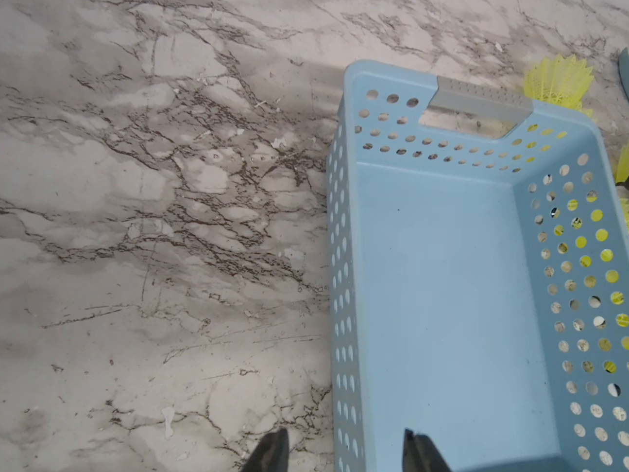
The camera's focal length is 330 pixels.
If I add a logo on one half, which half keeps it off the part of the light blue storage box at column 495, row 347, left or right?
Left
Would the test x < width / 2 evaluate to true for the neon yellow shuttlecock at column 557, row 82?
No
